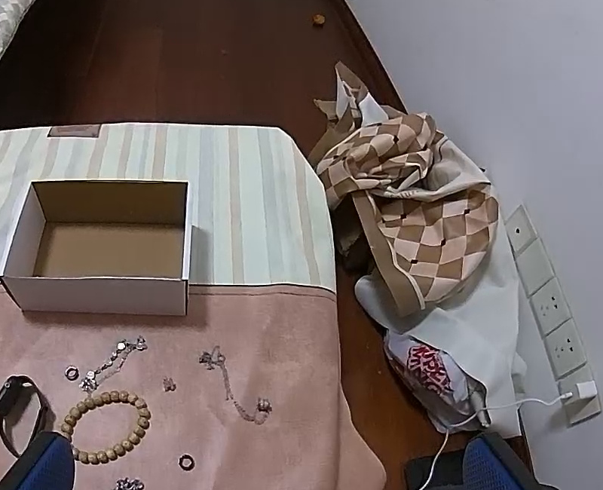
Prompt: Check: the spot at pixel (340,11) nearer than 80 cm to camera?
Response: no

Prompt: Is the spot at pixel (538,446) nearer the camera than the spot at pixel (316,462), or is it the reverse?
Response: The spot at pixel (316,462), I think.

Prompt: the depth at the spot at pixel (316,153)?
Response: Somewhere near 106.9 cm.

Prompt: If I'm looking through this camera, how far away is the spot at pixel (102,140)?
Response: Roughly 55.9 cm.

